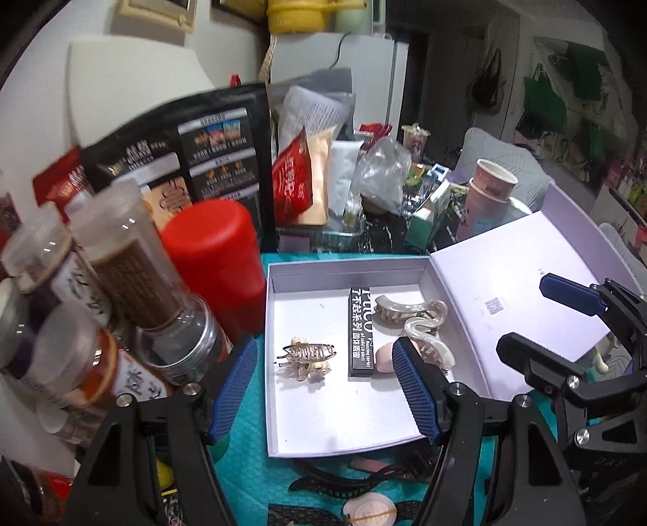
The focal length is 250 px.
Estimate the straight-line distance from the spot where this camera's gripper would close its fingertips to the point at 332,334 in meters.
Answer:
0.18

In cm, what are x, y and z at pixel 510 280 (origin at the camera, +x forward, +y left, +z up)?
(24.6, -23.6, -0.8)

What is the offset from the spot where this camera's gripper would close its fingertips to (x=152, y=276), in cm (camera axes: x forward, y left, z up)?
(0.8, 11.3, 3.3)

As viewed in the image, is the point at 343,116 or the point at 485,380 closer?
the point at 485,380

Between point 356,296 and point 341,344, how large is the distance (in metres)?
0.07

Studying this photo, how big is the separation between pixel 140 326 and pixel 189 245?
0.08 m

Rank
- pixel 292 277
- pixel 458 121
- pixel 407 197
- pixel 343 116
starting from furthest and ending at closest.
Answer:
pixel 458 121, pixel 407 197, pixel 343 116, pixel 292 277

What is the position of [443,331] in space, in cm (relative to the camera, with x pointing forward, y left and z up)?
(28.9, -15.8, -7.5)

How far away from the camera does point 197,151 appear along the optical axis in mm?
234

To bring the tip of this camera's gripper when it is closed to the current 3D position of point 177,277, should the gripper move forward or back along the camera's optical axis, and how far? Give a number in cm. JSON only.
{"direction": "forward", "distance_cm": 3.8}

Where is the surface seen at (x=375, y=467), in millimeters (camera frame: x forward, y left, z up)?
(185, -52, -189)

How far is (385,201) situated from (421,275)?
0.13 metres

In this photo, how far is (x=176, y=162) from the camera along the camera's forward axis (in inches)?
8.87

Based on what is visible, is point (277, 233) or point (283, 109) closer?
point (277, 233)

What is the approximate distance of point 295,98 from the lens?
16.48 inches

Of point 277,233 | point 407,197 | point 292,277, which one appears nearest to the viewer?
point 292,277

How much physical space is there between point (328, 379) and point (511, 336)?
8.19 inches

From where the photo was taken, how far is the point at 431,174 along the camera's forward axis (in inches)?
20.93

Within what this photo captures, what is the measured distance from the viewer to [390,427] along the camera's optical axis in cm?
22.3

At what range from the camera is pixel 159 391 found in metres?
0.14

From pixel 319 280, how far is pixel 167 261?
0.21 metres

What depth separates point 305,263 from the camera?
1.017 ft

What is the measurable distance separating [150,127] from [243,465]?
37.1 centimetres

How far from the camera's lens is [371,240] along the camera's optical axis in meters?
0.45

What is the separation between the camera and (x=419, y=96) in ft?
8.81

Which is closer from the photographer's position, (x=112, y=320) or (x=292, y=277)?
(x=112, y=320)

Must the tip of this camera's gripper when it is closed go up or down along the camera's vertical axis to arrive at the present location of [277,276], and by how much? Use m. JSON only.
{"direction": "up", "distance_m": 0.032}
